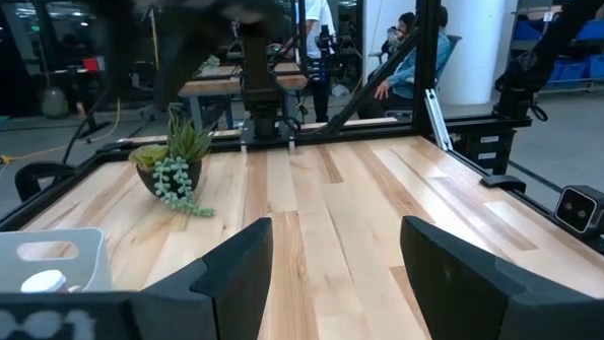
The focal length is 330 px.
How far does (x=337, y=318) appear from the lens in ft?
0.982

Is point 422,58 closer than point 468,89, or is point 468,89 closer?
point 422,58

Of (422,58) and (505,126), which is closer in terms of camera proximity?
(422,58)

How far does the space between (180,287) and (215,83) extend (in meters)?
1.997

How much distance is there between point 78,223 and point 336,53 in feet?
7.403

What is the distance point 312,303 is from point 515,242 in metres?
0.258

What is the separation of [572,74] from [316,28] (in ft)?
12.091

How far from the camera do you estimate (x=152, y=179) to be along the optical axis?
51.7 cm

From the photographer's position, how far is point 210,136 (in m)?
0.562

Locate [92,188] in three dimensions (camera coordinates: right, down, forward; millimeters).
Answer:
(-382, 34, 606)

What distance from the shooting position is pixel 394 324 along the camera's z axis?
0.944 ft

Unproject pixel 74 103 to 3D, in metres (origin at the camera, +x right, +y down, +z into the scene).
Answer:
(-2.670, -0.786, 3.904)

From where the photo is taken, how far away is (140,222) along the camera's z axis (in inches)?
18.93

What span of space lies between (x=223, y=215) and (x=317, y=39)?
7.278 feet

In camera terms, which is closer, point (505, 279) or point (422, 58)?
point (505, 279)

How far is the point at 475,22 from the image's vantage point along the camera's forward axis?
3466mm

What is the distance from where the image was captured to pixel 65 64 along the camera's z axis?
3886mm

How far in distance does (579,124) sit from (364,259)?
14.333ft

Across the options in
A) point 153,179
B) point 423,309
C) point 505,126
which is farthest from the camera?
point 505,126

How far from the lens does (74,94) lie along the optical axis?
3.788 metres

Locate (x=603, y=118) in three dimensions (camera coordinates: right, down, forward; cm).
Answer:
(345.5, -59.4, 364.8)

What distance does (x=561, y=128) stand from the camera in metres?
3.439

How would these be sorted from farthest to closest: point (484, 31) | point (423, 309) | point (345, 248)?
point (484, 31), point (345, 248), point (423, 309)
